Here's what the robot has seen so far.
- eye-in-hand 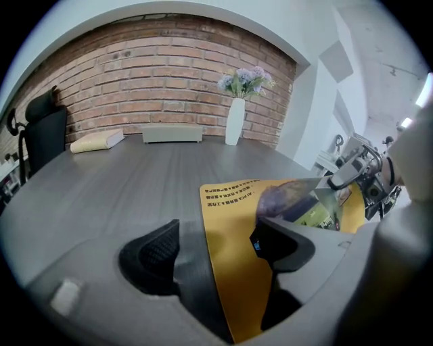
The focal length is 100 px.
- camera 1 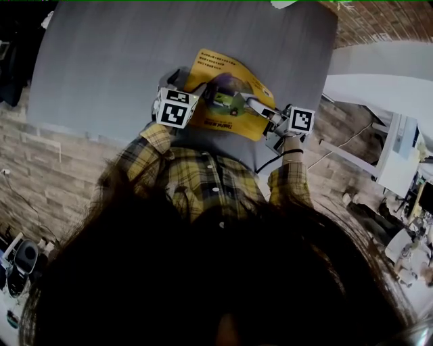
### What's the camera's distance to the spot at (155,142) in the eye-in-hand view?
37.3 cm

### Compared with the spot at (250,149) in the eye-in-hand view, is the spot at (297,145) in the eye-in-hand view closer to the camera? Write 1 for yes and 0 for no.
0

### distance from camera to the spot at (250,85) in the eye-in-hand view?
32.5 cm

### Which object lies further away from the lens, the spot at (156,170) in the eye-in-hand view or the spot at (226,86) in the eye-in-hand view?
The spot at (226,86) in the eye-in-hand view

